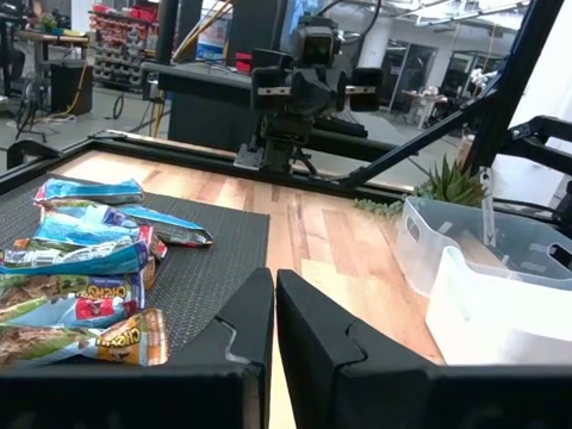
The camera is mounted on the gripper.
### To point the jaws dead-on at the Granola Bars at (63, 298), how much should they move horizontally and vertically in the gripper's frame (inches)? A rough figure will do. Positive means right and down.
-6, 5

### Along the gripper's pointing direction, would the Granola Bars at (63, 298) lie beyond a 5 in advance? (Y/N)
Y

